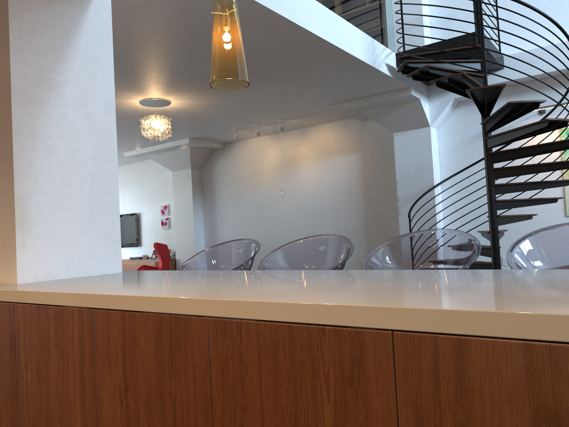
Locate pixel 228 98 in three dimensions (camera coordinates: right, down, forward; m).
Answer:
(-0.80, -1.63, 6.99)

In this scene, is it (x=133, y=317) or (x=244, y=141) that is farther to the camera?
(x=244, y=141)

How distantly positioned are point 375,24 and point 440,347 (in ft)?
19.4

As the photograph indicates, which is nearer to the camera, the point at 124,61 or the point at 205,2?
the point at 205,2

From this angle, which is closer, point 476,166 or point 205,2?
point 205,2

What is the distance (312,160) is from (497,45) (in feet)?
11.6

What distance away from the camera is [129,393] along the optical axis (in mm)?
1612

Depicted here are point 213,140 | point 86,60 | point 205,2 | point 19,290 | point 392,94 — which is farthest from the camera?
point 213,140

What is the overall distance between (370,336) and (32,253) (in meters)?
1.99

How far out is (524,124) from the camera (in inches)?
276

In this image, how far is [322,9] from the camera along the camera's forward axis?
16.5ft

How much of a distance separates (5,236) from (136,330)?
129cm

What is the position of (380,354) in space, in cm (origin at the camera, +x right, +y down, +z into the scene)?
(21, 31, 110)

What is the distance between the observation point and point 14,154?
7.96 feet

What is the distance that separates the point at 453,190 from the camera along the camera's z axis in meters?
7.60

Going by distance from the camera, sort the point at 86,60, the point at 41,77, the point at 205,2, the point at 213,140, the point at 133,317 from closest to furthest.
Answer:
the point at 133,317 < the point at 41,77 < the point at 86,60 < the point at 205,2 < the point at 213,140

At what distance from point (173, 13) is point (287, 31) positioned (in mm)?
1122

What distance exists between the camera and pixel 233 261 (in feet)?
10.4

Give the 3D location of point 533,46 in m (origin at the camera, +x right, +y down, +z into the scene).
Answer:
(3.51, -2.35, 6.95)

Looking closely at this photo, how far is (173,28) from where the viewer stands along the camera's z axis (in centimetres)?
457

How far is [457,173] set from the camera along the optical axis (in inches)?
270

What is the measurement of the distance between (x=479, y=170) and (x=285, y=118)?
10.7ft

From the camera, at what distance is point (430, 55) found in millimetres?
6074
